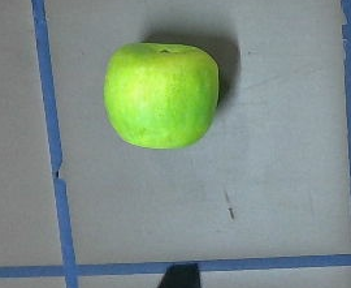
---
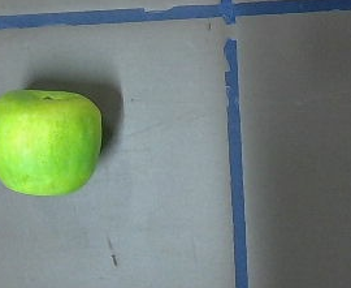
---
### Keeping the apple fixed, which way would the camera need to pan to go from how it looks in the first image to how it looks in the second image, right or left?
Right

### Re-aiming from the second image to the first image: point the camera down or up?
Down

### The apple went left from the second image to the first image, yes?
No

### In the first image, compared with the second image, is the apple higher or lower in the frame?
Higher

